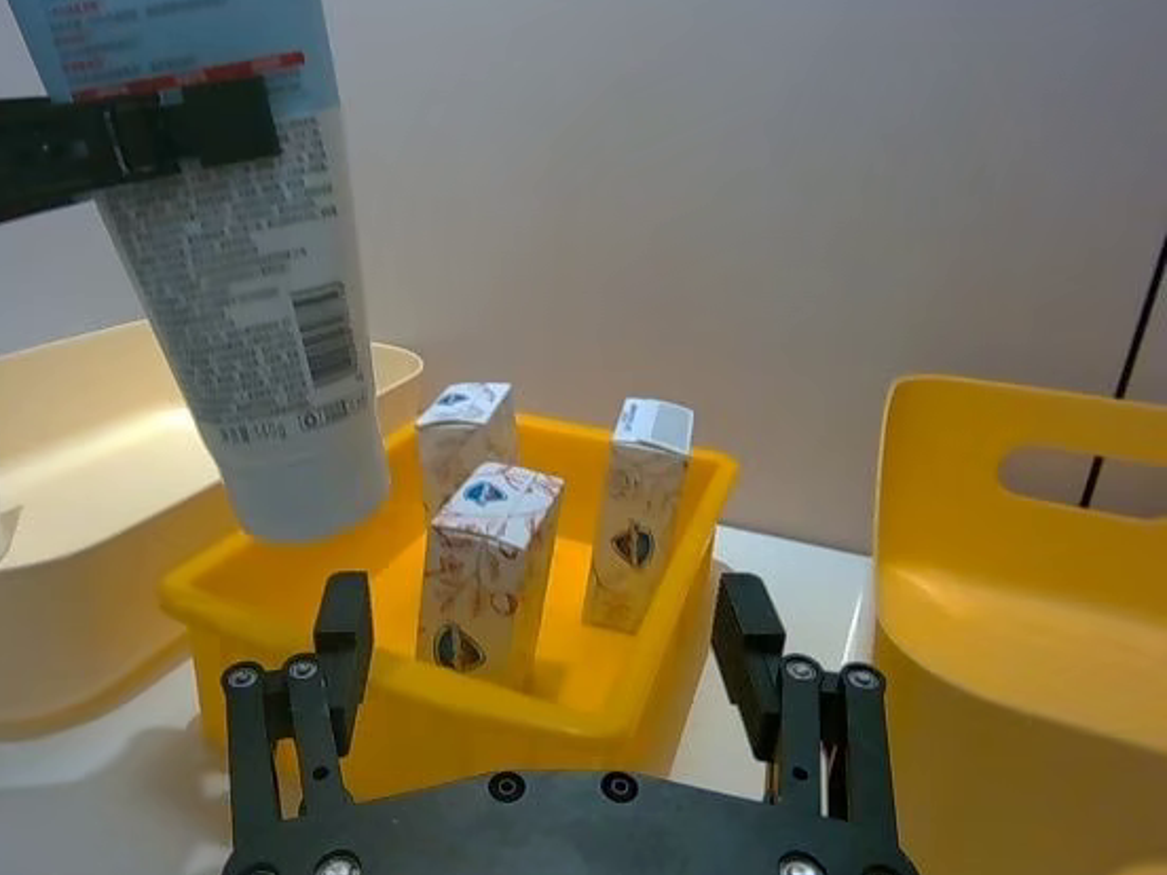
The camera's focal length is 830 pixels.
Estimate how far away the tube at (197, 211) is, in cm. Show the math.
Physical size ≈ 5.8 cm
Endpoints: (118, 246), (343, 148)
Size in pixels = √((343 - 118)² + (246 - 148)²) = 245 px
Depth = focal length × physical size / size in pixels = 830 × 5.8 / 245 = 19.6 cm
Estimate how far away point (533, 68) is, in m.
0.483
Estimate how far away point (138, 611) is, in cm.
34.6
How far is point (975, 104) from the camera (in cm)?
40.2
